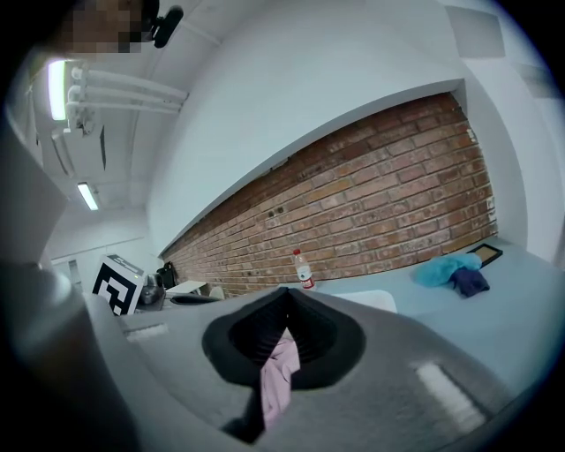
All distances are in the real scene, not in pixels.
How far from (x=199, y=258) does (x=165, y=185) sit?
110.2 cm

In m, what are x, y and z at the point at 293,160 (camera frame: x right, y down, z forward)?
(0.042, -0.320, 0.652)

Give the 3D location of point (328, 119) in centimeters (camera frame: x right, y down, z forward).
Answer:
(16.1, -38.1, 41.2)

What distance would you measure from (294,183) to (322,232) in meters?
0.29

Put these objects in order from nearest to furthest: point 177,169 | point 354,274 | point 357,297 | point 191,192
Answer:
point 357,297, point 354,274, point 191,192, point 177,169

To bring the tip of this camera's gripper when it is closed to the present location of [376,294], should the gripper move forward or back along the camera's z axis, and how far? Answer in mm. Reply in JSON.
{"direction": "forward", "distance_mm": 63}

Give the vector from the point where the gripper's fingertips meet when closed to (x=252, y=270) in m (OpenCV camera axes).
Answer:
(-0.242, 0.309, 0.848)

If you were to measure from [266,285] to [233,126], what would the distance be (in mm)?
1055

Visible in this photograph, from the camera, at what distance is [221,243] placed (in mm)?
1107

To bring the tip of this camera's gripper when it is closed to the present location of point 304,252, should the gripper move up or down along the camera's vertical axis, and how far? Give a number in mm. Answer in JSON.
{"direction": "down", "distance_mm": 113}

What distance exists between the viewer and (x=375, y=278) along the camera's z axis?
0.51 metres

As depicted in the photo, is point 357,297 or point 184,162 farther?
point 184,162

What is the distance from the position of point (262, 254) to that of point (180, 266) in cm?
215.2

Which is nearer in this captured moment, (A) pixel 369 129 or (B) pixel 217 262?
(A) pixel 369 129

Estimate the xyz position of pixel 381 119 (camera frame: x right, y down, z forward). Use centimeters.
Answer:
(41.3, -44.0, 41.3)

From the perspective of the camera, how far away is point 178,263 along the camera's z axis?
204.0cm

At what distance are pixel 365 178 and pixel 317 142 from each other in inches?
10.97

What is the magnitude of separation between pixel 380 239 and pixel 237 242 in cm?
91.9

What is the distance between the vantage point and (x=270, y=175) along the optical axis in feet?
2.41

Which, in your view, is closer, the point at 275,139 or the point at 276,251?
the point at 275,139

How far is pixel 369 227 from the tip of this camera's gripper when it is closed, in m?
0.56

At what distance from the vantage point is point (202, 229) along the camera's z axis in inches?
49.41

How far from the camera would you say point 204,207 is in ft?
3.01

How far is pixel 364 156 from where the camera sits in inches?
19.27

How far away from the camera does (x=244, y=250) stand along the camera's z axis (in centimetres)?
95.3

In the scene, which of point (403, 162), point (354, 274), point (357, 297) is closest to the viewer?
point (357, 297)

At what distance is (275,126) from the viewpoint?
1.714 feet
